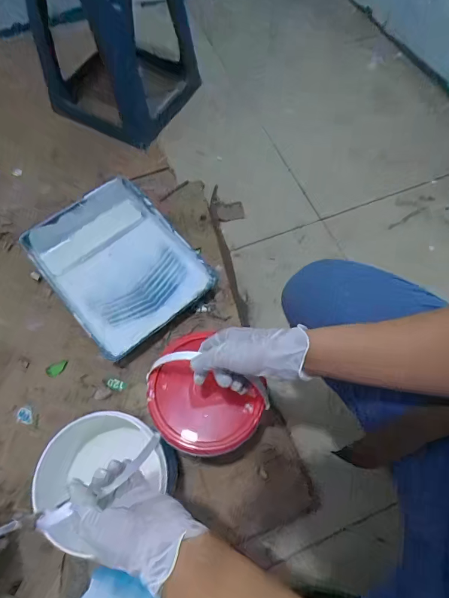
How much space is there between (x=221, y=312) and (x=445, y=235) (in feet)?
1.942

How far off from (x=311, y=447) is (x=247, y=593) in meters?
0.414

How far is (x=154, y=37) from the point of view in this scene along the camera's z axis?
1.109m

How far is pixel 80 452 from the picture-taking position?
0.510m

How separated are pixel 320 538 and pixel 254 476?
0.144 m

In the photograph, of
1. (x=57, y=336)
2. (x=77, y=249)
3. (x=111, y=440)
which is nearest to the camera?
(x=111, y=440)

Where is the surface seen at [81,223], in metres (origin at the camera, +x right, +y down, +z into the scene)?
(-0.334, -0.175, 0.846)

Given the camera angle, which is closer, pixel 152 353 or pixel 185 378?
pixel 185 378

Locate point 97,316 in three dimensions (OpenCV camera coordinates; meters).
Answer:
(-0.263, 0.037, 0.754)

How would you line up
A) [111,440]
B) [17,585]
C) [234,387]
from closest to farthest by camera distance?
[234,387] → [111,440] → [17,585]

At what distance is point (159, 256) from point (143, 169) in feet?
1.086

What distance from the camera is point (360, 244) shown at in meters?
0.874

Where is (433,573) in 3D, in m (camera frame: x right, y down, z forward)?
(0.199, 0.262, 0.346)

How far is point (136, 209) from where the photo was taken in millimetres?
877

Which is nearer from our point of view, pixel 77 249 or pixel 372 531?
pixel 372 531

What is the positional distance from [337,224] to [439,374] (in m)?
0.578

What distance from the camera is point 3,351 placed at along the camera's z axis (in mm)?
765

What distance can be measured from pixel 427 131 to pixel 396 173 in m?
0.227

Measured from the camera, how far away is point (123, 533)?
329 millimetres

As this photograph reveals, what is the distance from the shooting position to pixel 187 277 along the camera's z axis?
0.769m

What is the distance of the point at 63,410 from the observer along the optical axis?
2.319ft

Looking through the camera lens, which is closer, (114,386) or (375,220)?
(114,386)

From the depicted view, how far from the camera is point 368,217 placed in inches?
34.25
